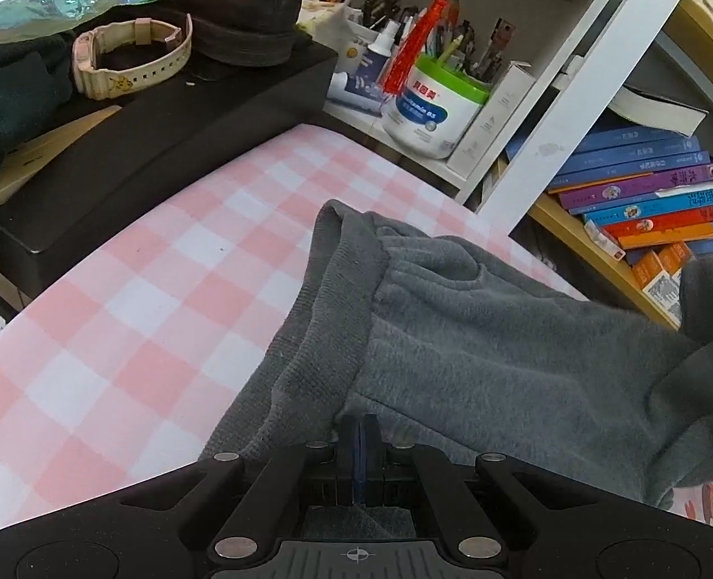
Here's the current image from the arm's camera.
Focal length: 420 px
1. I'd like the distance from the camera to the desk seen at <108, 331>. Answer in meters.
0.147 metres
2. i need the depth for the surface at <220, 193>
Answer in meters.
0.240 metres
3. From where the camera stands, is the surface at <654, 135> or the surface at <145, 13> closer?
the surface at <145, 13>
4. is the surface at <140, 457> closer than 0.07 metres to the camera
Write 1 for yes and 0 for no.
0
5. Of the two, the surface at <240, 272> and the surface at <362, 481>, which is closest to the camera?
the surface at <362, 481>
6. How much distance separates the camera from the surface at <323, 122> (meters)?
0.417 metres
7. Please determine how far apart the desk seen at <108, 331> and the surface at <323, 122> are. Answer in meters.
0.338 metres
